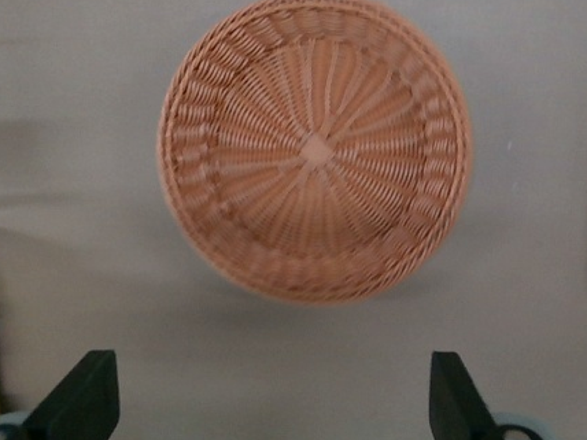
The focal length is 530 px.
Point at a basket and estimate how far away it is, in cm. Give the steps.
Location: (316, 148)
Opposite edges: (158, 147), (471, 147)
Apparent size = 471 - 158 = 313 px
Actual size ≈ 28.9 cm
Distance = focal length * actual size / apparent size = 530 * 28.9 / 313 = 48.9 cm
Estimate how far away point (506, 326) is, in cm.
56.6
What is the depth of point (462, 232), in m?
0.553
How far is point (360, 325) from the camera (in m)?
0.575
